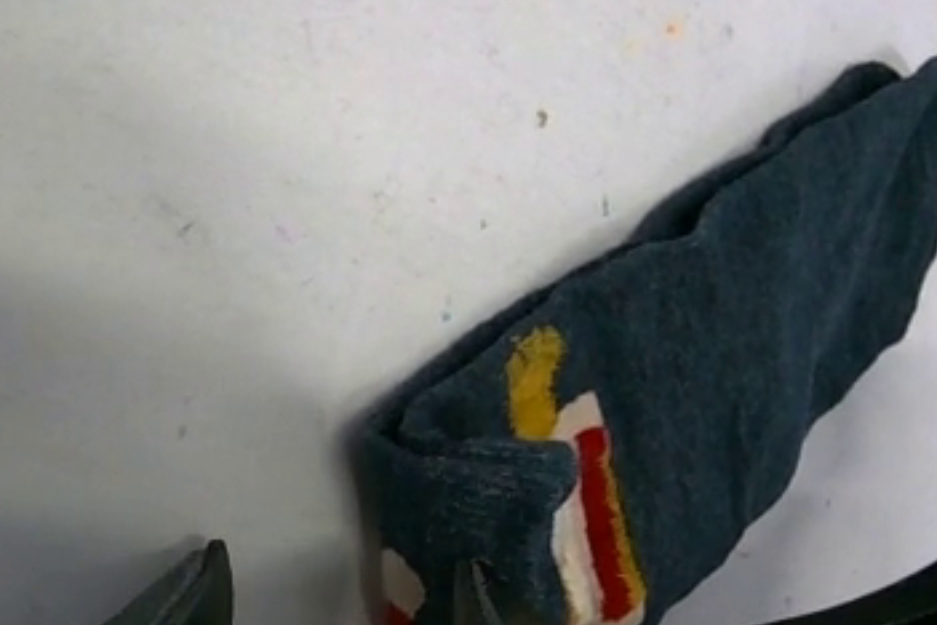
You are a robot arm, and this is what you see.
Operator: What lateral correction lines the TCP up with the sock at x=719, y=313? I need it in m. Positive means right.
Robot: 0.073
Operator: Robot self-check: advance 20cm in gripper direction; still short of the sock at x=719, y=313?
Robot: no
